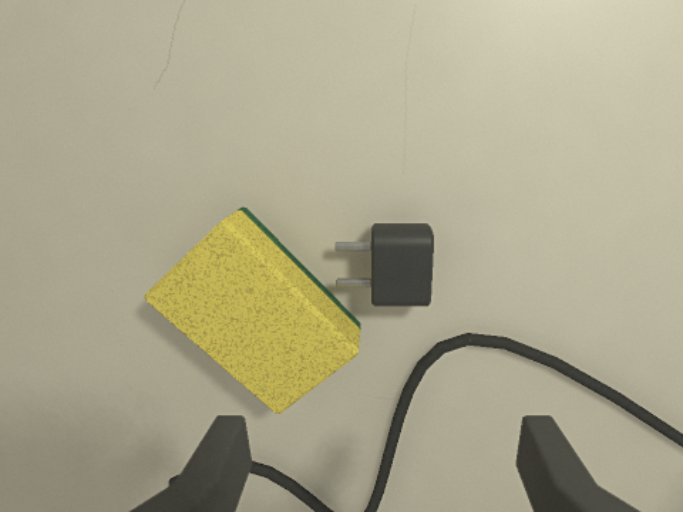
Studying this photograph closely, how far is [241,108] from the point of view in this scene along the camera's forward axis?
0.636 ft

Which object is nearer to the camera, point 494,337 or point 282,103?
point 282,103

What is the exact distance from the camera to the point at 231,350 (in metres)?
0.202

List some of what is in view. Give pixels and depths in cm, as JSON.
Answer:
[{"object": "sponge", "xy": [258, 312], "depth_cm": 19.4}, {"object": "charger", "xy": [396, 265], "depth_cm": 18.8}]

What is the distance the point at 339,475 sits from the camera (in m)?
0.262

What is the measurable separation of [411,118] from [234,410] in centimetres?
19.5

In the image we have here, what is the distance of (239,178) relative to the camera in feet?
0.672

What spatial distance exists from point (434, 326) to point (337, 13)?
15.9 cm

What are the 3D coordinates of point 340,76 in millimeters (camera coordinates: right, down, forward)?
(0, -81, 185)

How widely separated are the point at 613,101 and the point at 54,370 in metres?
0.329

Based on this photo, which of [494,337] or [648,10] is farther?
[494,337]

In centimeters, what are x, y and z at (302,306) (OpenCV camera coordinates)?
(-1.8, 2.3, 19.1)

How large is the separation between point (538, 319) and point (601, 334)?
3.6 cm

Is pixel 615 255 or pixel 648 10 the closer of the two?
pixel 648 10

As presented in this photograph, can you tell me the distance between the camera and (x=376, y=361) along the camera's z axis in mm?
233

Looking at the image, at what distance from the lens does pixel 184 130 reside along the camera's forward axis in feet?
0.654

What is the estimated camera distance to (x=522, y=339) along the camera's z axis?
0.723 ft

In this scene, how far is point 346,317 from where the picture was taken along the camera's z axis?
214 mm
